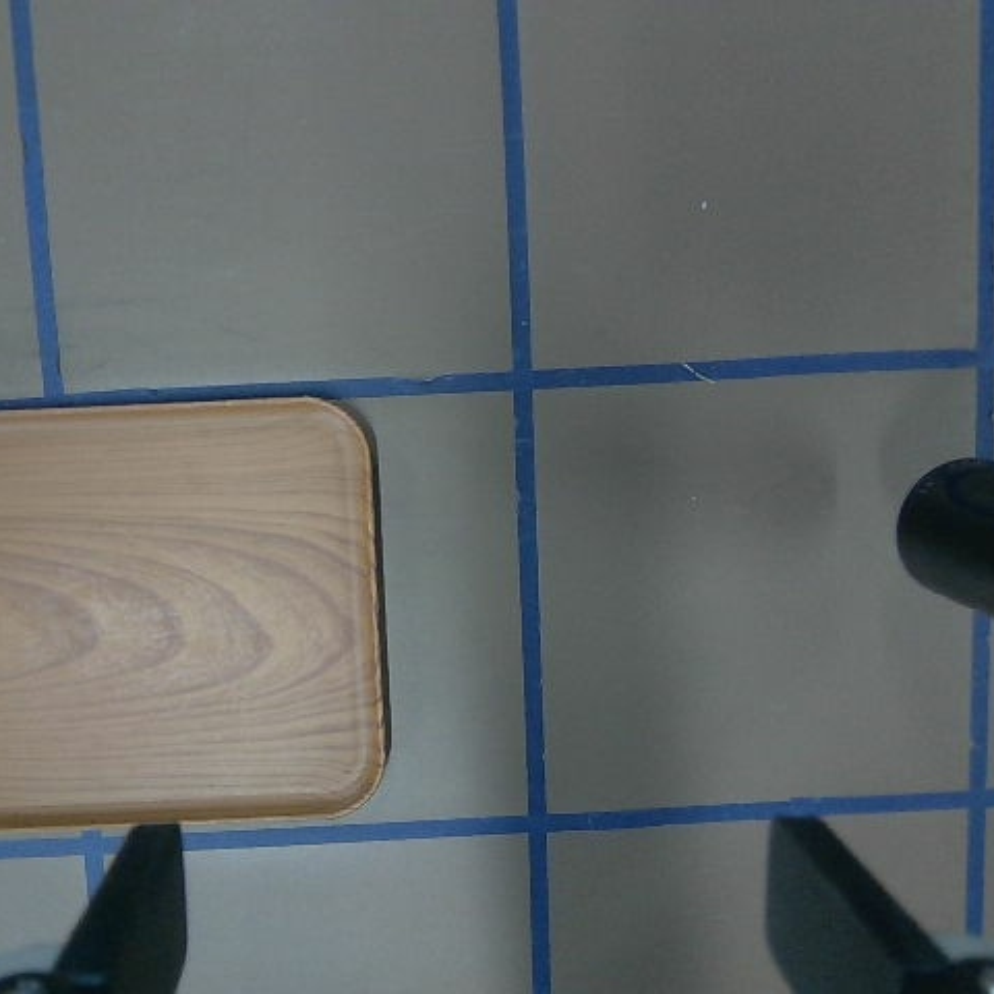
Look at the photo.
<question>How far apart are the jaw tips and the tray at pixel <83, 616>?</question>
<answer>392 millimeters</answer>
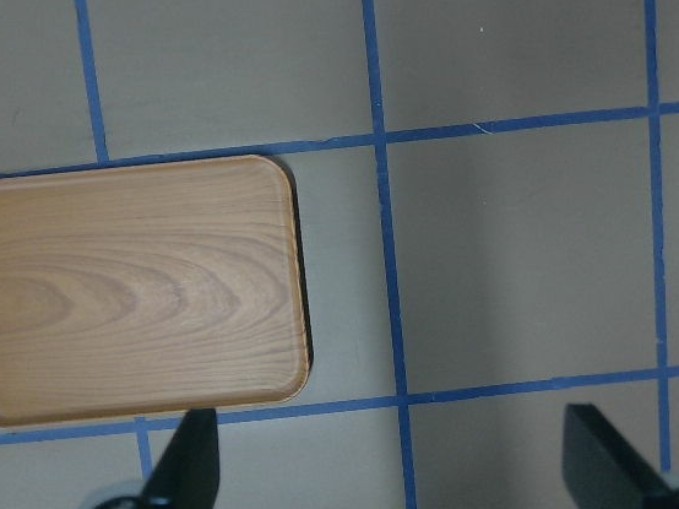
<question>How far apart are the jaw tips and the tray at pixel <123, 291>?</question>
<answer>409 millimeters</answer>
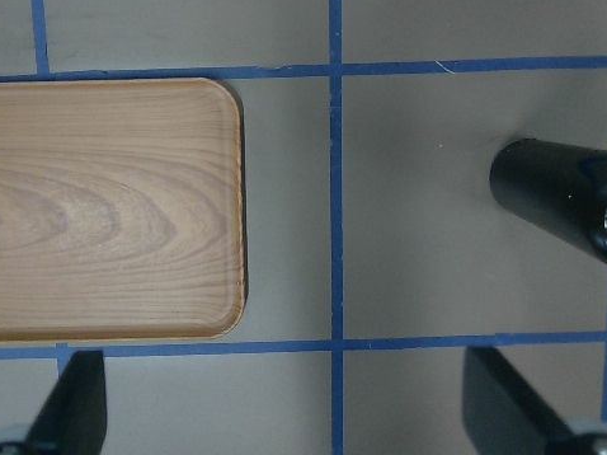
<question>How far apart are the jaw tips and the tray at pixel <48, 210>?</question>
<answer>385 millimeters</answer>
